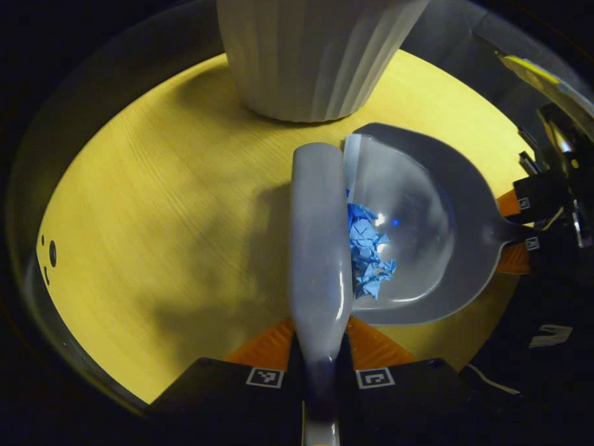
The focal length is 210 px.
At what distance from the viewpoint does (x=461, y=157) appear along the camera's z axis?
0.160m

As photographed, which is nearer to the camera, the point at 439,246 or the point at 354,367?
the point at 354,367

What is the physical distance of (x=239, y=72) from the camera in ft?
0.457

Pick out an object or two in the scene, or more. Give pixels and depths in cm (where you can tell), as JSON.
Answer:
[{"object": "broom", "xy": [317, 245], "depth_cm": 10.9}, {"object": "ribbed white bin", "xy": [312, 46]}]

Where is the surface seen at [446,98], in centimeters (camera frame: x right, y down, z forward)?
(25.6, -25.7, 23.5)

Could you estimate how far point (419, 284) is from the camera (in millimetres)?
173

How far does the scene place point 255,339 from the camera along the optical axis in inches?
4.19

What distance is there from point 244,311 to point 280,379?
0.127 metres

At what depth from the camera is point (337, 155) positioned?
13.4 cm

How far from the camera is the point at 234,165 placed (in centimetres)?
21.1

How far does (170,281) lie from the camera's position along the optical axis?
0.592 feet

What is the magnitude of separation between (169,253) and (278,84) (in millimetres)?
211

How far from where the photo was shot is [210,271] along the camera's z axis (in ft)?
0.616

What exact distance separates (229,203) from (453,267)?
243mm

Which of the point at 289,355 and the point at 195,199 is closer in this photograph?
the point at 289,355

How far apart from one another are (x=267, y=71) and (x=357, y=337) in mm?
230

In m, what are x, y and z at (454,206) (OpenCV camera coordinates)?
(0.173, -0.021, 0.184)

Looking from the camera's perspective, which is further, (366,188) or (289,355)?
(366,188)
